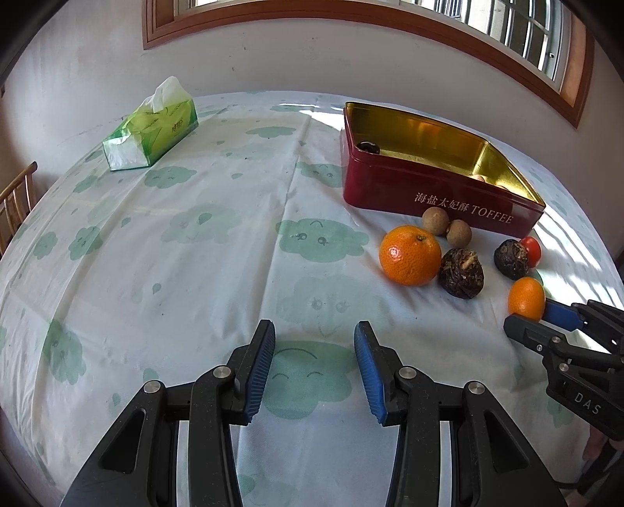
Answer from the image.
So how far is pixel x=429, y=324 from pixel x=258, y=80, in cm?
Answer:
72.1 cm
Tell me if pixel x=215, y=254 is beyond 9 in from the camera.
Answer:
no
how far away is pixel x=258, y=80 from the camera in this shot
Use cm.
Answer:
52.5 cm
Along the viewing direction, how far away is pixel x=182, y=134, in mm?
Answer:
278 mm
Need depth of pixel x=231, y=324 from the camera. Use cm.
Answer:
12.9 cm
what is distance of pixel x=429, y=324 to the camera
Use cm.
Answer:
13.6 cm
